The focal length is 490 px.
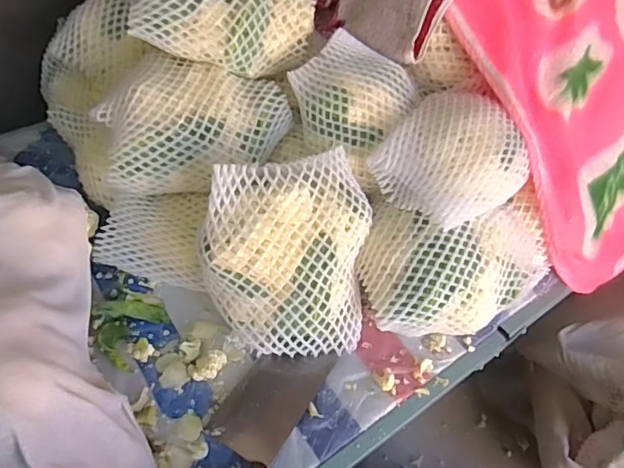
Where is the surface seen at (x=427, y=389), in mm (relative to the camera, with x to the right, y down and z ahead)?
(142, 190, 606)

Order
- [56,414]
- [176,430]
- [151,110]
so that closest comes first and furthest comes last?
[56,414], [176,430], [151,110]

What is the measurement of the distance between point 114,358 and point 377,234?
1.159ft

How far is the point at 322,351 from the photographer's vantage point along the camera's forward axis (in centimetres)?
61.8

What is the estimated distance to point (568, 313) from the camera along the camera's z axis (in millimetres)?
1009

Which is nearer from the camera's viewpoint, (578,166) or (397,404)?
(397,404)

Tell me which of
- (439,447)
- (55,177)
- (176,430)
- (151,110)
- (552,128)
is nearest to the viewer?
(176,430)

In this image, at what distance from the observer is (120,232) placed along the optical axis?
662mm

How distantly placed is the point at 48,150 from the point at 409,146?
0.613 meters

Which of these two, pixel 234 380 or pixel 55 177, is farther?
pixel 55 177

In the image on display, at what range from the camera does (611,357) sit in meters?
0.853

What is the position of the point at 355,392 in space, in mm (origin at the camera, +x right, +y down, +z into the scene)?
(53, 190, 595)

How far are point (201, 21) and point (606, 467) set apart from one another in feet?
2.986

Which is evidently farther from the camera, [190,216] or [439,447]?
[439,447]

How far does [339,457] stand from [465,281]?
0.812 ft

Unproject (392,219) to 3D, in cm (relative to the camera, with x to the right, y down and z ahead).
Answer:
(10.1, -1.8, 62.0)

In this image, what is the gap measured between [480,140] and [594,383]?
20.98 inches

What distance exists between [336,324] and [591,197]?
42.8 centimetres

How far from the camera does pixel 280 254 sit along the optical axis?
0.571m

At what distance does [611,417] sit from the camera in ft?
3.072

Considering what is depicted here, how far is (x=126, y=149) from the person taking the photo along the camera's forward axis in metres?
0.600

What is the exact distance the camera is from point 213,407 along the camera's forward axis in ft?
1.873

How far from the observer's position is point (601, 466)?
0.826 meters
